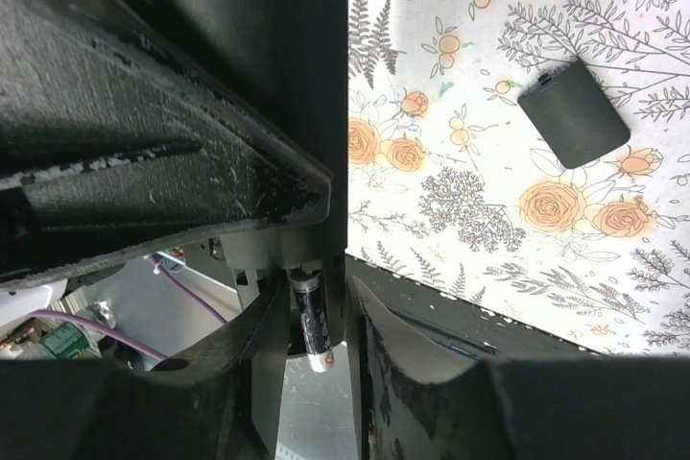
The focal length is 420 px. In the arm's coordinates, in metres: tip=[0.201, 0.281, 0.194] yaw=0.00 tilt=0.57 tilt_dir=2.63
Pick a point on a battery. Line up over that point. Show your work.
Battery: pixel (304, 281)
Where the gripper would land: (316, 285)
Gap right in the picture ~ 0.002 m
Gap up in the picture ~ 0.013 m
Picture right, in the arm's axes = (cos(yaw), sin(yaw)) = (cos(0.00), sin(0.00)) = (1.000, 0.000)
Picture up, in the arm's axes = (-sin(yaw), cos(yaw)) = (0.000, 1.000)
Move = gap right * picture right + gap up * picture up = 0.002 * (1.000, 0.000) + 0.013 * (0.000, 1.000) = (0.002, 0.013) m
Target = tip + move = (0.201, 0.281) + (0.002, 0.013) = (0.203, 0.294) m
Length of the move = sqrt(0.002**2 + 0.013**2) = 0.013 m
Lined up before moving (within 0.02 m)? 0.013 < 0.02, so yes
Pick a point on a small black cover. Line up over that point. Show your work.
Small black cover: pixel (567, 107)
Where the gripper would land: (316, 285)
Gap right in the picture ~ 0.065 m
Gap up in the picture ~ 0.023 m
Picture right, in the arm's axes = (cos(yaw), sin(yaw)) = (cos(0.00), sin(0.00)) = (1.000, 0.000)
Picture up, in the arm's axes = (-sin(yaw), cos(yaw)) = (0.000, 1.000)
Move = gap right * picture right + gap up * picture up = 0.065 * (1.000, 0.000) + 0.023 * (0.000, 1.000) = (0.065, 0.023) m
Target = tip + move = (0.201, 0.281) + (0.065, 0.023) = (0.266, 0.304) m
Length of the move = sqrt(0.065**2 + 0.023**2) = 0.069 m
Lined up before moving (within 0.02 m)? 0.069 >= 0.02, so no
